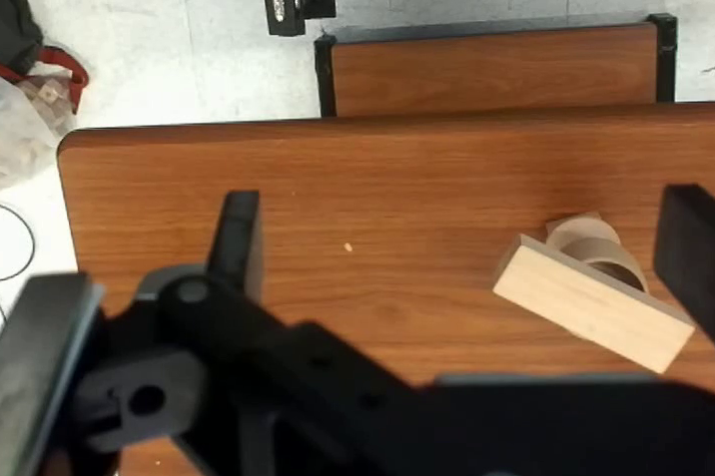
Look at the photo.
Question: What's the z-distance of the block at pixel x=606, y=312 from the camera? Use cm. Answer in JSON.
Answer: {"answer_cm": 35.2}

